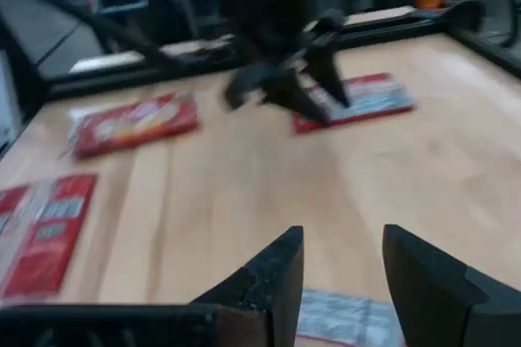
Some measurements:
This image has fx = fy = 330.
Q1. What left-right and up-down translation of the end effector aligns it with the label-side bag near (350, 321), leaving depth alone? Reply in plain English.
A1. Go 0.017 meters right and 0.110 meters down.

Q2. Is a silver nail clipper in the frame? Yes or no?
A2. no

